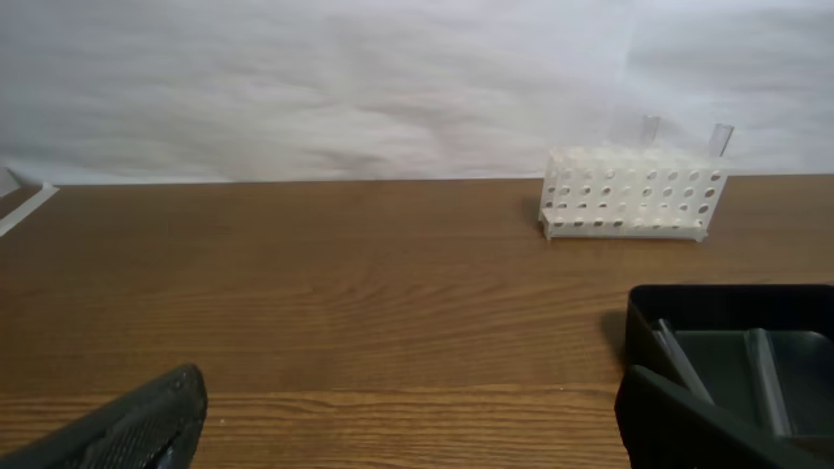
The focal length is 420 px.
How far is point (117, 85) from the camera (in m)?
0.57
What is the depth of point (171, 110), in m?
0.58
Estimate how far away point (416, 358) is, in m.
0.33
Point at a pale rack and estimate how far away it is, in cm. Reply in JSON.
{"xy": [620, 193], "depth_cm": 45.1}
